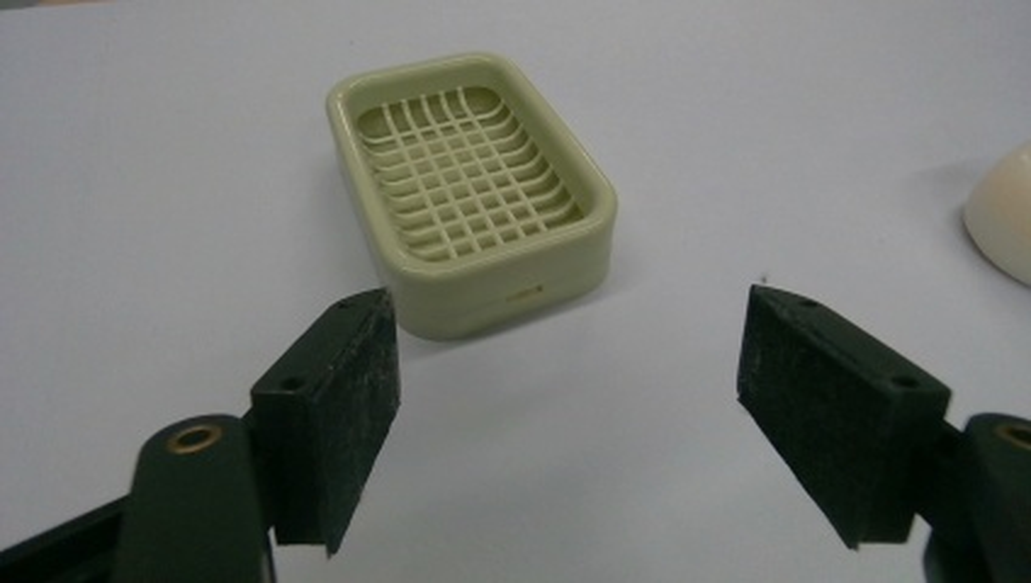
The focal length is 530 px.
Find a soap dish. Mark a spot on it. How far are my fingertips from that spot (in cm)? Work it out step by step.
Where the fingertips would meet: pixel (560, 326), depth ≈ 11.4 cm
Soap dish: pixel (470, 185), depth ≈ 20.8 cm
Ahead = object depth - fingertip depth = 20.8 - 11.4 = 9.4 cm
Right of the fingertips ≈ -2.7 cm
Down from the fingertips ≈ -4.9 cm
Total distance = √(ahead² + right² + down²) = √(9.4² + (-2.7)² + (-4.9)²) = 10.9 cm
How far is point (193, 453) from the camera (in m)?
0.06
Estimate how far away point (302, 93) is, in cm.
27.2
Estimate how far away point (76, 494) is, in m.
0.15
